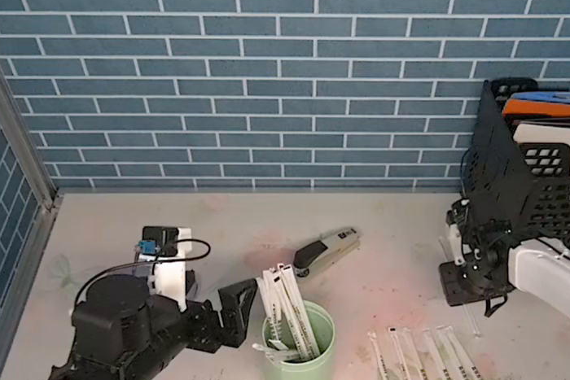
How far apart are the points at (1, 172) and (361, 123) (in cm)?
67.7
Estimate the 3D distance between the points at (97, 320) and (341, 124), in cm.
73.1
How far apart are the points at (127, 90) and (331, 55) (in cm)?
37.4
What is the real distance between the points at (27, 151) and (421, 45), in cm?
77.1
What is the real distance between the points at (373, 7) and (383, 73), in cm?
12.9
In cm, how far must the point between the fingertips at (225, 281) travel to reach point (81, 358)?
22.8
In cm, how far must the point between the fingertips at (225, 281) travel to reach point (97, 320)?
23.7
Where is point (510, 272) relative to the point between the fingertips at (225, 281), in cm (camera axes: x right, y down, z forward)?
35.0, -1.3, -1.9
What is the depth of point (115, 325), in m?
0.536
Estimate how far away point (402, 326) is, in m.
1.028
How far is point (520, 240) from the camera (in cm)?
72.2
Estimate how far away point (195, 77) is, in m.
1.067
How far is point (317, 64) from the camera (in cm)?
104.4
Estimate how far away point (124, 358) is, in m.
0.557
